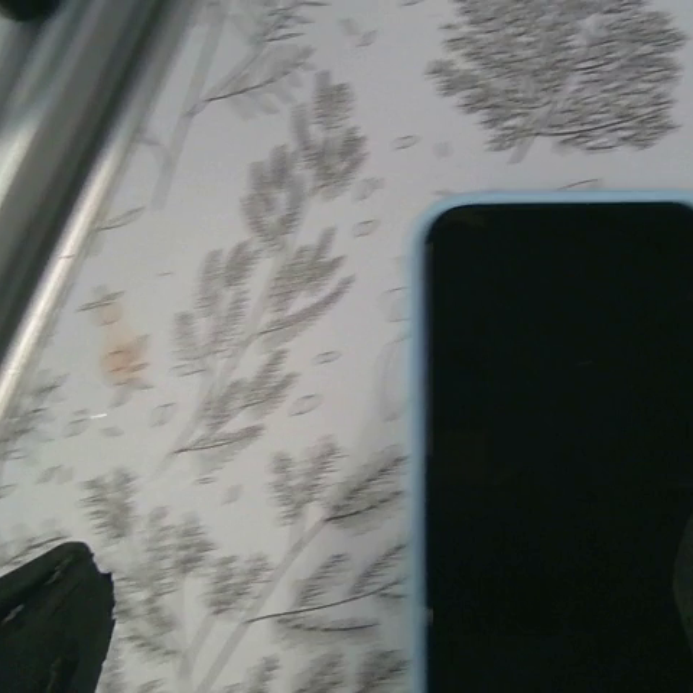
Give me the side offset to the blue phone case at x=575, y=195, measured from the fingertips.
4.0 cm right
wrist camera: gripper needs up or down to point at the blue phone case?
up
